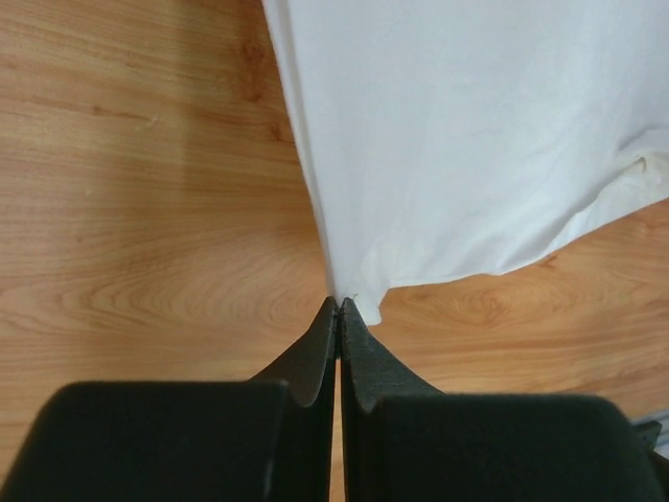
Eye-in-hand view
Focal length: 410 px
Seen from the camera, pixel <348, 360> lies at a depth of 89 mm.
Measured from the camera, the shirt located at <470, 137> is 237 mm away.
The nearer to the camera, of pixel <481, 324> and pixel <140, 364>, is pixel <140, 364>.
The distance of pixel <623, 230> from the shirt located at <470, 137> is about 251 mm.
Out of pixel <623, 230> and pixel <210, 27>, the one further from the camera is pixel <623, 230>.
